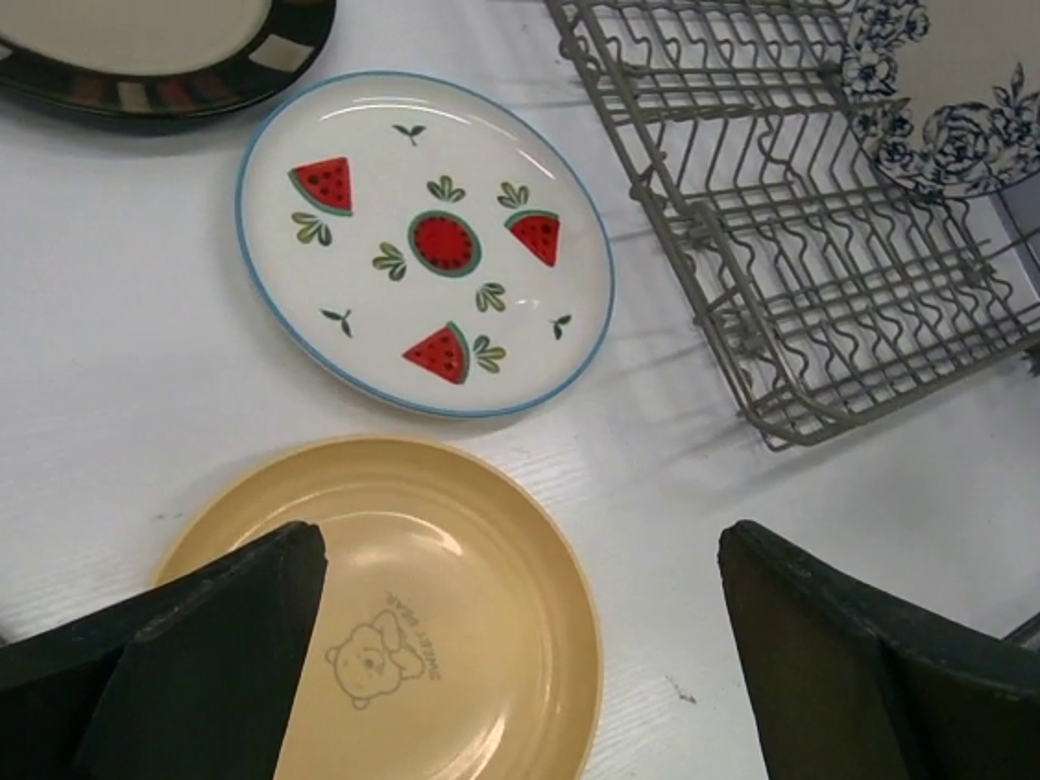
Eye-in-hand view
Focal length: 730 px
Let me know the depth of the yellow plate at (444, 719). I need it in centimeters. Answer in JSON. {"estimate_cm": 32.4}
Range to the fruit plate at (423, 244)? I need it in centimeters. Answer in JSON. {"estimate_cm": 39.1}
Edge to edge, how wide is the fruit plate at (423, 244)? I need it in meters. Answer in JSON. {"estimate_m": 0.205}
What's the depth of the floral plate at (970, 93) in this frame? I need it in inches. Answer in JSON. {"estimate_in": 21.3}
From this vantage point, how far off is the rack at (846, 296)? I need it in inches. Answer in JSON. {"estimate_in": 20.9}
